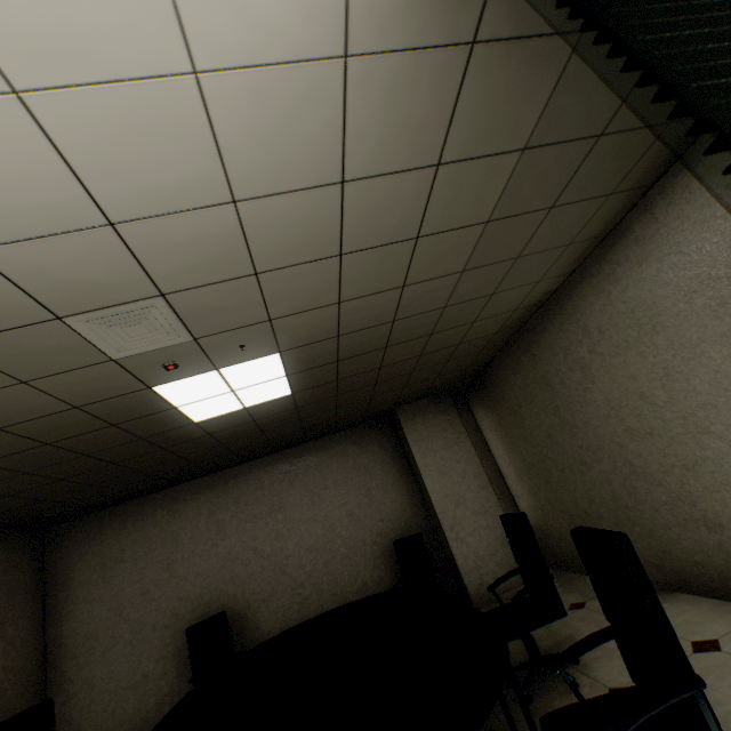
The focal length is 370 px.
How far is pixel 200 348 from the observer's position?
8.34 ft

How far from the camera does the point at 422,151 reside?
1.71 metres

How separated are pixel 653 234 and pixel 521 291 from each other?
3.52 feet

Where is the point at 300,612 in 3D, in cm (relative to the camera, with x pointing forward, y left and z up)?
(511, 90, -345)

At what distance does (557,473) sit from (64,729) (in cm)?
683

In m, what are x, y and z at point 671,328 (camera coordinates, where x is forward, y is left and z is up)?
(2.84, -2.37, 0.29)

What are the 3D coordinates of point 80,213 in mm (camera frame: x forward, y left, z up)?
(1424, 1110, 594)

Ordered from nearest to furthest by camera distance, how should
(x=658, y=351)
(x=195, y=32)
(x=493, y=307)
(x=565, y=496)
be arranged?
(x=195, y=32)
(x=658, y=351)
(x=493, y=307)
(x=565, y=496)

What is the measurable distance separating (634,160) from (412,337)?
209 centimetres

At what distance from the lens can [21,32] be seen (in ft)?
3.13

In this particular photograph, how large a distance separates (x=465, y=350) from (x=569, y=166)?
262 centimetres

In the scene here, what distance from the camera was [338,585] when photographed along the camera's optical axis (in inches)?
208

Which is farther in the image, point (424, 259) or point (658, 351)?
point (658, 351)

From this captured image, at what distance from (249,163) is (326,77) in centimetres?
43

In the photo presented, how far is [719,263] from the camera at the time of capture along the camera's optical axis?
243cm

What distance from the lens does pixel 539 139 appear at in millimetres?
1900

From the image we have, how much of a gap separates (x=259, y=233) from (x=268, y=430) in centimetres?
337

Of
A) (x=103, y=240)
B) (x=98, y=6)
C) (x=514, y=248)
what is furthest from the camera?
(x=514, y=248)

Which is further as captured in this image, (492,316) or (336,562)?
(336,562)

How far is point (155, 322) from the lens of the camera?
84.1 inches

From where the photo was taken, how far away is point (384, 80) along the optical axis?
1.37 meters

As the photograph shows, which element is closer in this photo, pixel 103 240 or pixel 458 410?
pixel 103 240

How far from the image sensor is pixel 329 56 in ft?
4.08
